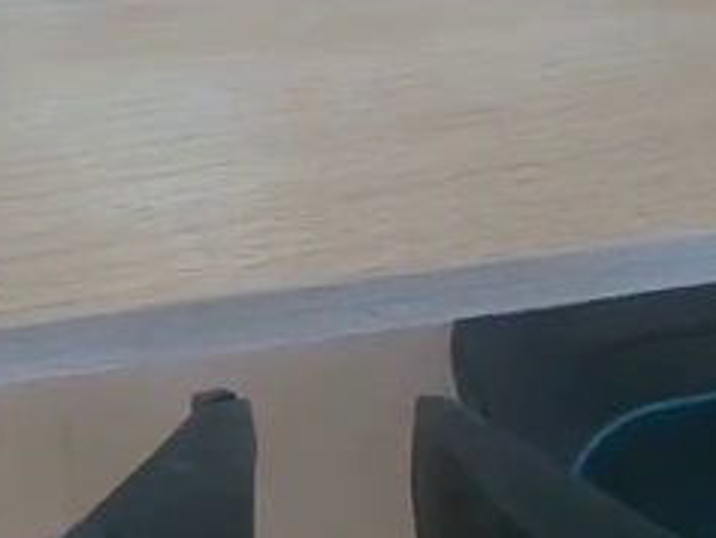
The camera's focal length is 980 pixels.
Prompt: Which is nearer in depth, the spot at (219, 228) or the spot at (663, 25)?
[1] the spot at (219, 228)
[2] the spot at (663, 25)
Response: 1

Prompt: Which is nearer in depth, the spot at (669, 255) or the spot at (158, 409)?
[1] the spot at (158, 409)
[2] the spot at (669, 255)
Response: 2

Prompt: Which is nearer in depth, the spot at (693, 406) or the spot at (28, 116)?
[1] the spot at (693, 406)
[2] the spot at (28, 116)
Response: 2

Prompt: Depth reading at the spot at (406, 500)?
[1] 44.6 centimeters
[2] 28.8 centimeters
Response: 2

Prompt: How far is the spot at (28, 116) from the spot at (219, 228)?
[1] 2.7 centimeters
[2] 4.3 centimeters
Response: 2

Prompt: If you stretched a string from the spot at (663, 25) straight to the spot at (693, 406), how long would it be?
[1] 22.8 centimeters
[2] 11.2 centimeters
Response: 2

